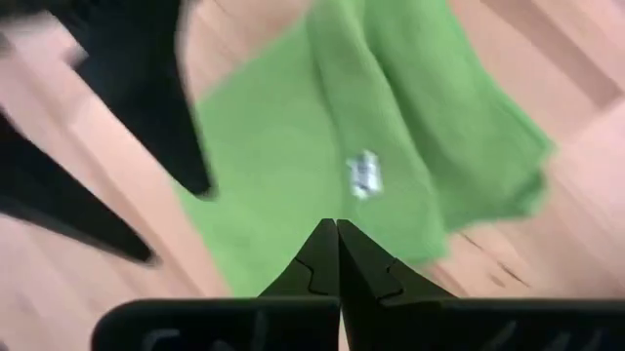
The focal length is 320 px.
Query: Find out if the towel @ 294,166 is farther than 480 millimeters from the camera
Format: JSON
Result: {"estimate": false}
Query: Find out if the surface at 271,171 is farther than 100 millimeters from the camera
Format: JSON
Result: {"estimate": true}
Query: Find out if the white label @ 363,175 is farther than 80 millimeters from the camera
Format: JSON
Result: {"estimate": true}
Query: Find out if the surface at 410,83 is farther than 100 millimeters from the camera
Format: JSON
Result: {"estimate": true}
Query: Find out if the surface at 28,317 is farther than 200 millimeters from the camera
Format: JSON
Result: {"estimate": true}
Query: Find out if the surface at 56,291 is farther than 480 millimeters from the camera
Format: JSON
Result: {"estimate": false}
